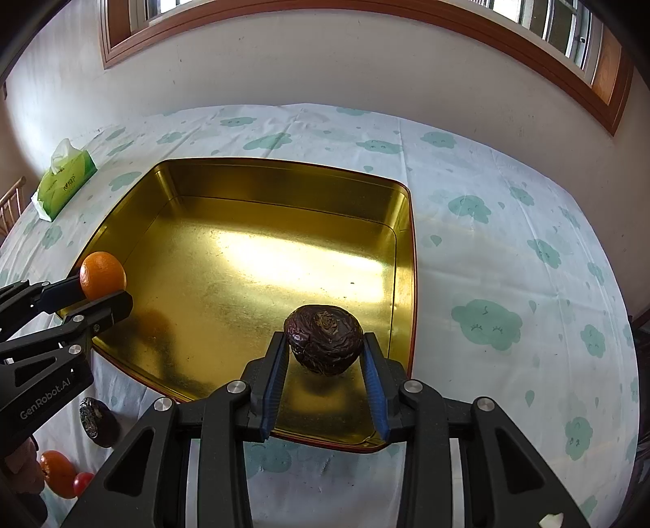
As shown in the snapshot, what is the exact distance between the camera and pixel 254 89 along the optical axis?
1.527 feet

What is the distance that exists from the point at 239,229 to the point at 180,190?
3.69 inches

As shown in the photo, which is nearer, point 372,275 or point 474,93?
point 372,275

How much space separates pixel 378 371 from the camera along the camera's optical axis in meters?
0.083

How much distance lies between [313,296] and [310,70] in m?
0.523

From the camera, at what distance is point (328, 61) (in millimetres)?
390

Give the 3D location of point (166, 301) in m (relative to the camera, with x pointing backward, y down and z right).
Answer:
(-0.164, 0.020, -0.120)

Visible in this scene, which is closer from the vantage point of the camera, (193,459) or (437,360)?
(193,459)

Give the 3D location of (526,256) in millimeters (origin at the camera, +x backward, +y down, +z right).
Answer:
(-212, -22, 226)

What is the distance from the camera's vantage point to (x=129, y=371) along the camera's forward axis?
91 mm

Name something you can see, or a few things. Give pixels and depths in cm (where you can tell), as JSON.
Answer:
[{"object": "wrinkled dark passion fruit", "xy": [323, 339], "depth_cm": 10.5}, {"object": "tangerine", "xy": [102, 275]}]

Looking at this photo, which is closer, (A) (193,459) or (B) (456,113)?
(A) (193,459)

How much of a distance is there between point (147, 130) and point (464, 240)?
600 mm

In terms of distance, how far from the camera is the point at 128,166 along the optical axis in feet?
0.929

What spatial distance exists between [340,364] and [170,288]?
14.7cm

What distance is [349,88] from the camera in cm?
43.3

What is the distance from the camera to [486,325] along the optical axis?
16.5 centimetres

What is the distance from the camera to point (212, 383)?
136mm
